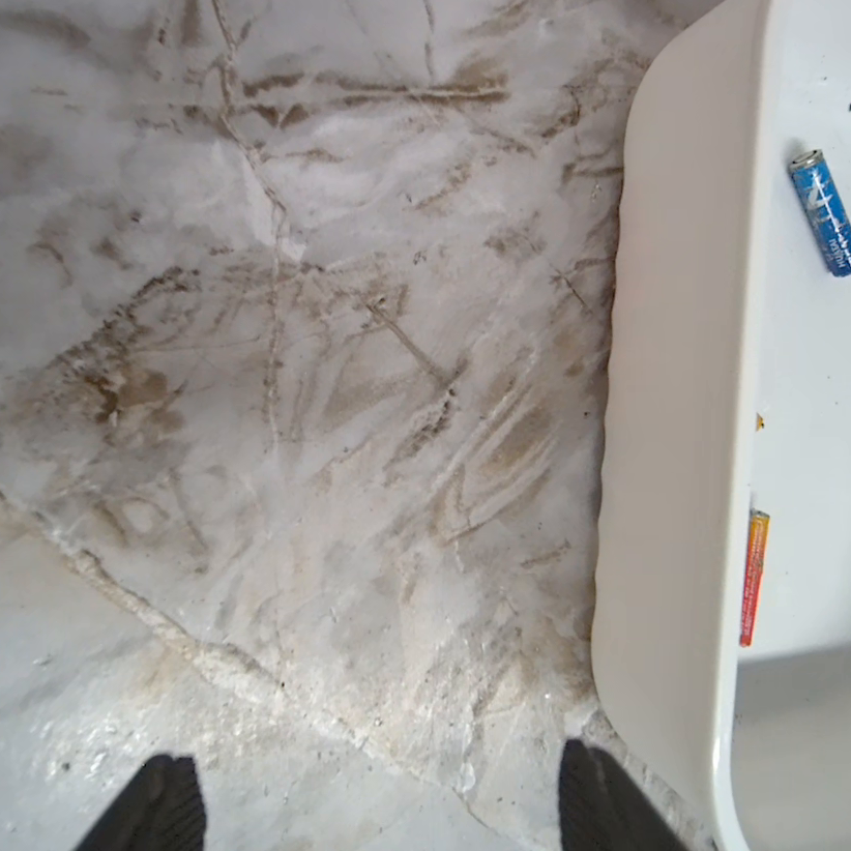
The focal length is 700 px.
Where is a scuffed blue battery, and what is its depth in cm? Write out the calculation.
Position in the image: (819, 196)
Edges: (802, 155), (850, 273)
Apparent size = √((850 − 802)² + (273 − 155)²) = 127 px
Real size ≈ 4.3 cm
Depth = focal length × real size / apparent size = 700 × 4.3 / 127 = 23.7 cm
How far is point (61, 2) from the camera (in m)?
0.17
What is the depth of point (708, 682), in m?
0.16
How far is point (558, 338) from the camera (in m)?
0.22
